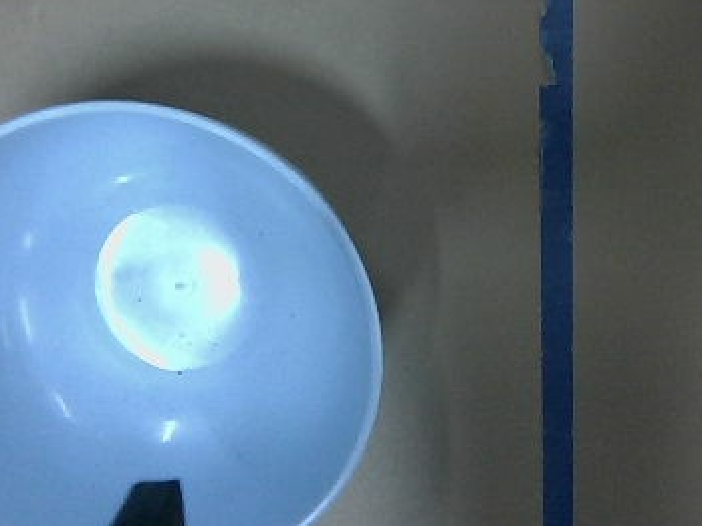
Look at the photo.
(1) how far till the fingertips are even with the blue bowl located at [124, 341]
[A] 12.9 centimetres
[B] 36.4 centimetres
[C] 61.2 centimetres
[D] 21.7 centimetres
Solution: [A] 12.9 centimetres
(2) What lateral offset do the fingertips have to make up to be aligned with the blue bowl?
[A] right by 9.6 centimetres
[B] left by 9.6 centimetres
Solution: [B] left by 9.6 centimetres
